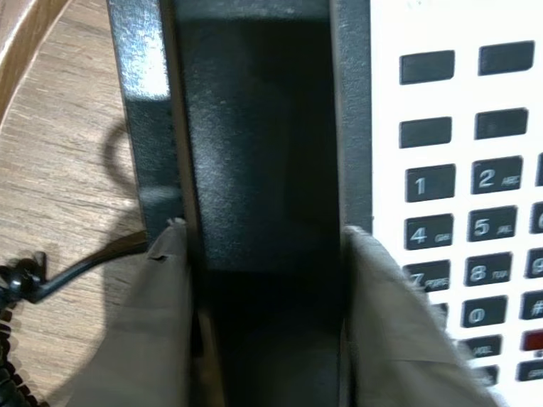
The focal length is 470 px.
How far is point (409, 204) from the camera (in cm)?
15.7
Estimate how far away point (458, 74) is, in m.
0.15
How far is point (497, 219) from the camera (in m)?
0.16
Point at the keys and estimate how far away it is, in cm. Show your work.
Location: (499, 177)
Opposite edges: (473, 178), (521, 172)
Size in pixels = √((521 - 473)² + (178 - 172)²) = 48 px
Physical size ≈ 1.6 cm
Distance from the camera = focal length × physical size / size in pixels = 470 × 1.6 / 48 = 15.7 cm
